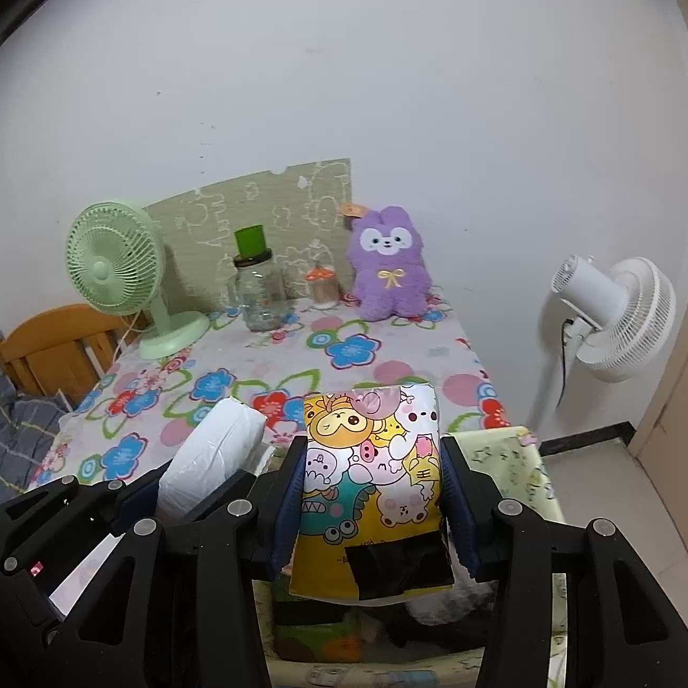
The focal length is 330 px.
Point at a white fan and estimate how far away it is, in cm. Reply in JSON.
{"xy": [627, 307], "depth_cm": 49.5}
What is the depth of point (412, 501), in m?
0.093
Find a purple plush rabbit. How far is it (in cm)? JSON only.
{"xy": [386, 247], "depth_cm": 53.8}
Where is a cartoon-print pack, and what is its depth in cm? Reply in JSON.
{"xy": [371, 481], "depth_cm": 9.9}
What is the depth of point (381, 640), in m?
0.159
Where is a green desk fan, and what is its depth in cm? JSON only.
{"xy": [112, 247], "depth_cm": 36.9}
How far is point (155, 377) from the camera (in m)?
0.481
